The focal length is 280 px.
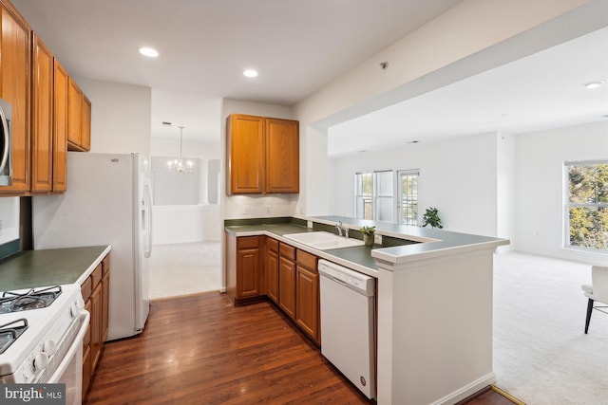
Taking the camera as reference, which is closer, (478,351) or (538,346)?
(478,351)

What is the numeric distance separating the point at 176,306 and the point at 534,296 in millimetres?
4775

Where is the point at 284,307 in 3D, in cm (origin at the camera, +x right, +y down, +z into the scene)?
(-21, 115, 309)

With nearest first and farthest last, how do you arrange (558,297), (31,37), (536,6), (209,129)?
(536,6) → (31,37) → (558,297) → (209,129)

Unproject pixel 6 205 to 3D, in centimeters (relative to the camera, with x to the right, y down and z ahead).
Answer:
(-236, 2, 226)

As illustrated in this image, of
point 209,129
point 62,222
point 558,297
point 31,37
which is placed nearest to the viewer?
point 31,37

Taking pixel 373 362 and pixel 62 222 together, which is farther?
pixel 62 222

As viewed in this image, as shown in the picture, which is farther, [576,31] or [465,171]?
[465,171]

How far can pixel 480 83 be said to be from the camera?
3.56 meters

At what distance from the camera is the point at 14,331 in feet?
3.44

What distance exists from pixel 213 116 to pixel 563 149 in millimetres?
7034

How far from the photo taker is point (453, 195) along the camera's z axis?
707cm

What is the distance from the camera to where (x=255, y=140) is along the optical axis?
154 inches

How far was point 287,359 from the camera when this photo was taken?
7.79 ft

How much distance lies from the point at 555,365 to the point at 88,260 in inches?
149

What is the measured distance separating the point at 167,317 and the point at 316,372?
193cm

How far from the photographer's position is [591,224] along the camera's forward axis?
18.6 feet

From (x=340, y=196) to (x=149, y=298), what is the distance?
8394mm

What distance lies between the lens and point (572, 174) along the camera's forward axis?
589 cm

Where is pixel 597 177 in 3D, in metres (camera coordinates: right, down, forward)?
(5.74, -0.48, 5.58)

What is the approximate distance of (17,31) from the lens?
167 centimetres

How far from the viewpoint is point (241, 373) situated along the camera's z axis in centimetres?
221

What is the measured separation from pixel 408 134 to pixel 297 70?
4.28 meters
